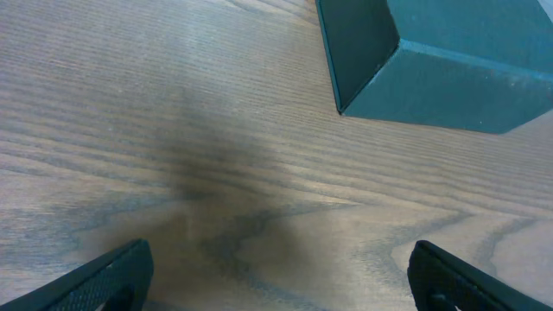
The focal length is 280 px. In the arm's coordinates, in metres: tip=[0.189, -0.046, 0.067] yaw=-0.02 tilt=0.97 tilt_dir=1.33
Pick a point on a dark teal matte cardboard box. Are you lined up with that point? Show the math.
Dark teal matte cardboard box: pixel (441, 63)
Going straight down, the gripper lands at: (232, 274)
Error right in the image: about 0.119 m
Error up in the image: about 0.133 m
Image right, in the arm's axes = (cos(yaw), sin(yaw)) = (cos(-0.02), sin(-0.02)) = (1.000, -0.020)
Image up, in the arm's axes = (-sin(yaw), cos(yaw)) = (0.020, 1.000)
Move = error right * image right + error up * image up = 0.119 * (1.000, -0.020) + 0.133 * (0.020, 1.000) = (0.122, 0.131) m
Goal = tip + move = (0.189, -0.046) + (0.122, 0.131) = (0.311, 0.085) m
Length of the move = sqrt(0.122^2 + 0.131^2) = 0.179 m
Lined up (within 0.02 m)? 0.179 >= 0.02, so no
